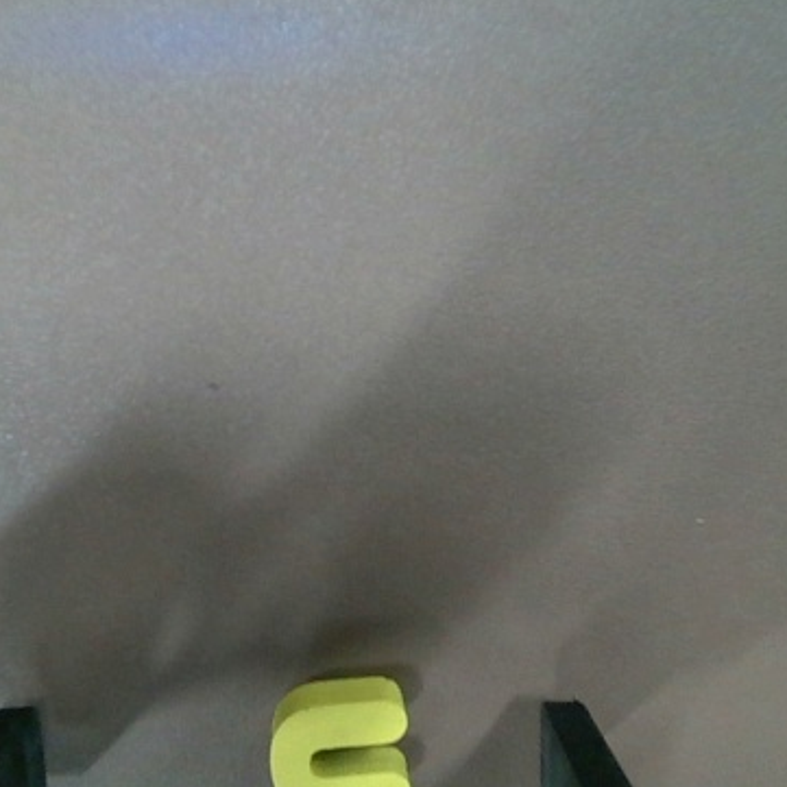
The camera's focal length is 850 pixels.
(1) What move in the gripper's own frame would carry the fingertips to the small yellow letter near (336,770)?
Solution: right 0.8 cm, then down 0.2 cm, then back 1.7 cm
